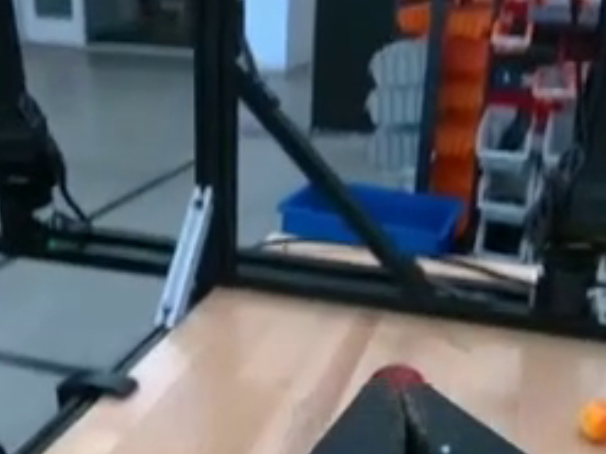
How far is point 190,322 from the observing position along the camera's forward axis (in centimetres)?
77.4

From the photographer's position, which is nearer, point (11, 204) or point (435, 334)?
point (435, 334)

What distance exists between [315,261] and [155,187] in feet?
8.585

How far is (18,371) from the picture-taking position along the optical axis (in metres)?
2.324

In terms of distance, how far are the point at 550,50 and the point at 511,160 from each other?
14.57 inches

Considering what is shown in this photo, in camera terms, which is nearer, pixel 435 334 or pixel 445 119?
pixel 435 334

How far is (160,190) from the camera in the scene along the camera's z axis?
3.417 m

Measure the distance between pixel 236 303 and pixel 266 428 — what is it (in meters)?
0.238

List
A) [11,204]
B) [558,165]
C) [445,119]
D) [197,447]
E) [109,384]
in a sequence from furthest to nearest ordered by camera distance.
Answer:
[445,119]
[11,204]
[558,165]
[109,384]
[197,447]

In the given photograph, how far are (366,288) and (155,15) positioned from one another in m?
4.958

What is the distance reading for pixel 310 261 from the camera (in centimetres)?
89.4

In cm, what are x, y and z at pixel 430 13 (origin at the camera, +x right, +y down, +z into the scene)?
(44.8, -74.3, 283.8)

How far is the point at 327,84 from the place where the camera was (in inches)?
194.19

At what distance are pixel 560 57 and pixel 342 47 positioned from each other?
2495 mm

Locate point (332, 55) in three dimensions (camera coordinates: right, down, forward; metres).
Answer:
(0.180, -1.030, 4.894)

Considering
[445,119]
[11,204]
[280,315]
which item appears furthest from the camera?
[445,119]

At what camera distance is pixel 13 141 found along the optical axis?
0.862 meters

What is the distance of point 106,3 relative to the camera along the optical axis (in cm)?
548.7

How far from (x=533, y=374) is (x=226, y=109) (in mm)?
393

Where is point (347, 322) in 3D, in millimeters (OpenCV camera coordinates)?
(44, 96, 786)

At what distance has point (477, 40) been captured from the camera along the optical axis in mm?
2782

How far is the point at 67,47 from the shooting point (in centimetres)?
561.3
